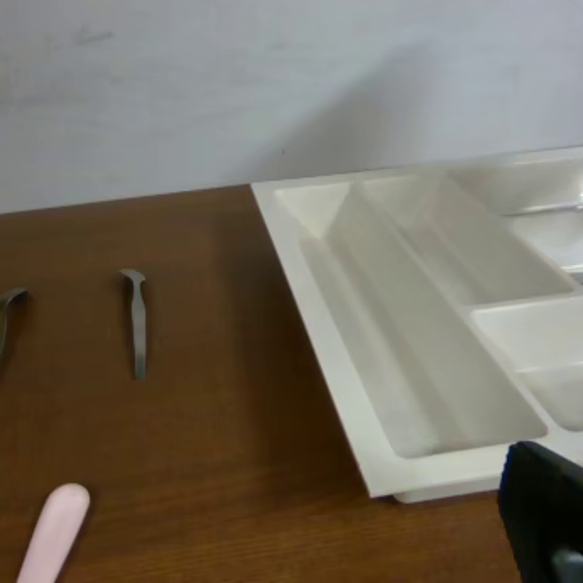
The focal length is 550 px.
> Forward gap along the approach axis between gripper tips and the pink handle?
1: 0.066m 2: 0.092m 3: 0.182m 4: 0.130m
4
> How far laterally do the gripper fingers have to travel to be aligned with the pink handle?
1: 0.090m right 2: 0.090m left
2
